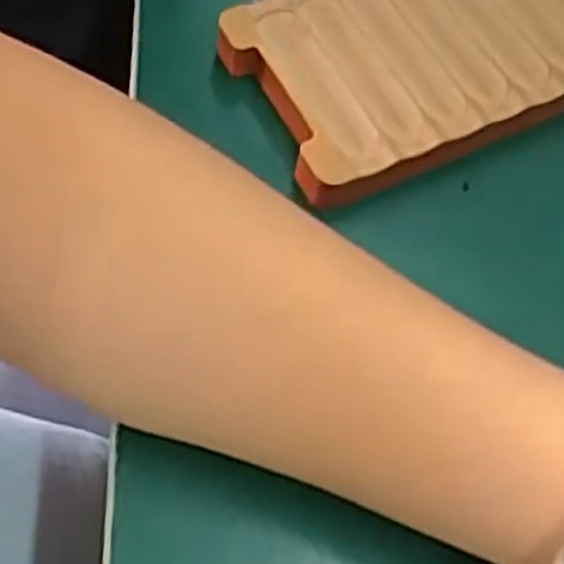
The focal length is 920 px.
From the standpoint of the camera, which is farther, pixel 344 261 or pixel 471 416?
pixel 344 261

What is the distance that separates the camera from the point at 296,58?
0.965 feet

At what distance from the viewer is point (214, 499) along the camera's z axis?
235 mm

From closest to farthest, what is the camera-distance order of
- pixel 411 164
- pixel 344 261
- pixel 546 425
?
pixel 546 425 → pixel 344 261 → pixel 411 164

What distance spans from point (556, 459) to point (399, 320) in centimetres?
4.1

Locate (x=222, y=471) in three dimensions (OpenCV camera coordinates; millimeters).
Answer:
(-15, 46, 235)

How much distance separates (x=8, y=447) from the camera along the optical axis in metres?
0.474

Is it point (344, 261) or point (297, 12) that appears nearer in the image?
point (344, 261)

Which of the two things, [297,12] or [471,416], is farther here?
[297,12]

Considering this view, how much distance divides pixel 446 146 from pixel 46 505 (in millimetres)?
288

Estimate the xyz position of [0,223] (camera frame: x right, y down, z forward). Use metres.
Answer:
(-0.065, -0.013, 0.208)

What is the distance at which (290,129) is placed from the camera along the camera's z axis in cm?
28.9

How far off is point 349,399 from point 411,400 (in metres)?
0.013

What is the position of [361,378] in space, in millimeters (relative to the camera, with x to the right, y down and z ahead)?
(16, 20, 200)

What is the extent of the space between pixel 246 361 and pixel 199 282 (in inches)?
0.79

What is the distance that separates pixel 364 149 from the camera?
0.908ft

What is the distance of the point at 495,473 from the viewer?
0.195 metres

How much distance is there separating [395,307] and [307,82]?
10.8cm

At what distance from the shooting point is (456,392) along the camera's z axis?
0.197 m

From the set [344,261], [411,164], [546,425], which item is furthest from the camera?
[411,164]

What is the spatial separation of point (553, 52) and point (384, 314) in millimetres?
143

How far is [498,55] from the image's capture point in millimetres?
298

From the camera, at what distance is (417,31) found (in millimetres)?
300
